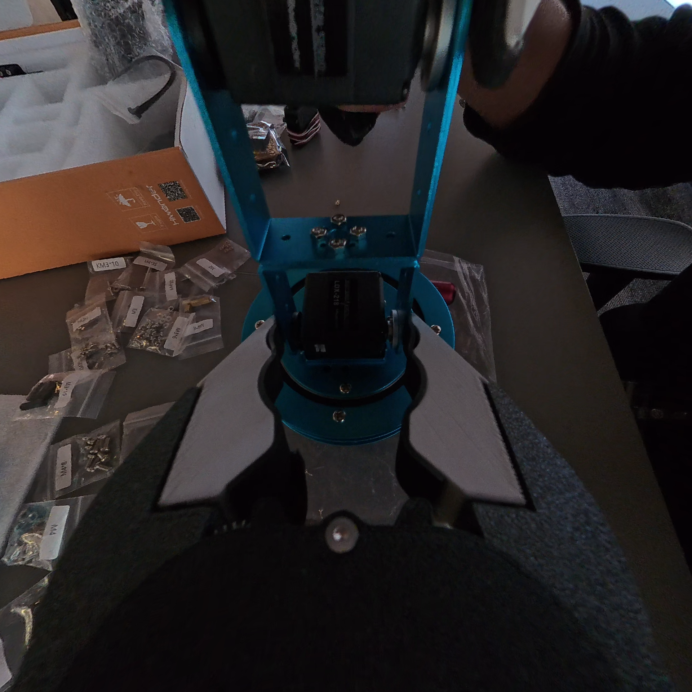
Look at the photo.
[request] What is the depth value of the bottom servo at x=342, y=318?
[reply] Roughly 13.2 centimetres
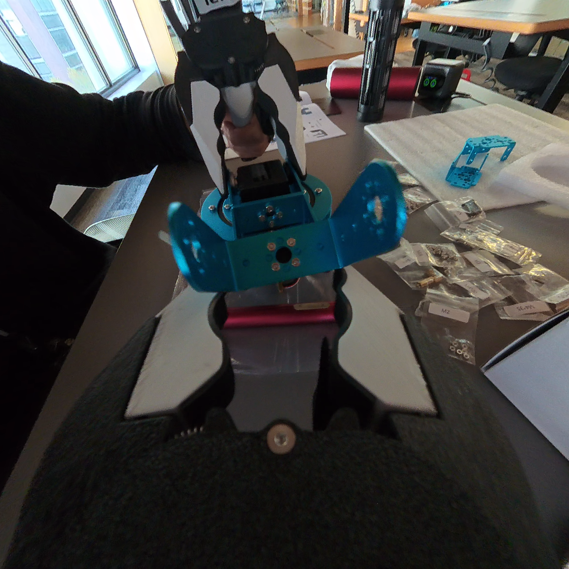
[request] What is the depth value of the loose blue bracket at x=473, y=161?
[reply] Roughly 36.8 centimetres
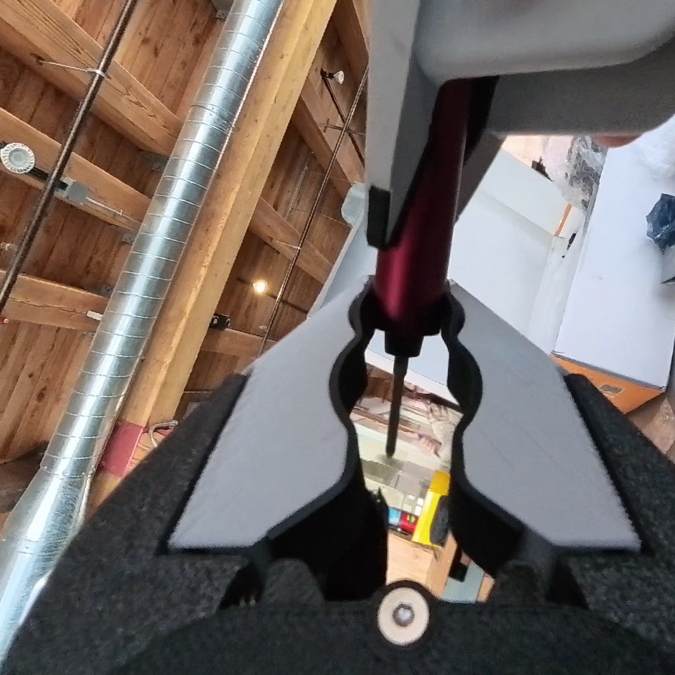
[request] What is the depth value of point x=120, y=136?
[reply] Roughly 308.4 centimetres
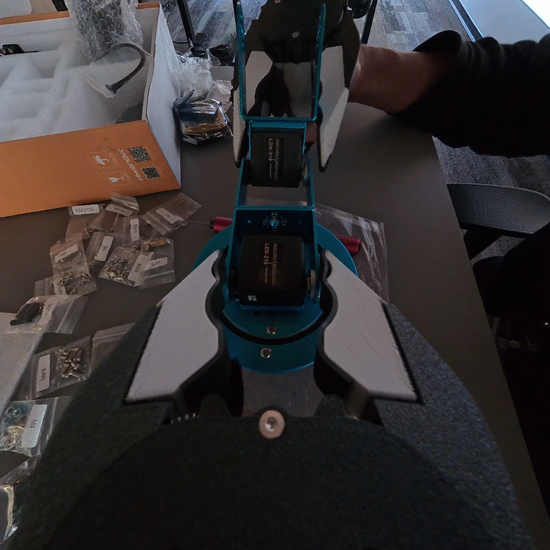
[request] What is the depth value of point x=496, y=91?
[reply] Roughly 27.1 centimetres
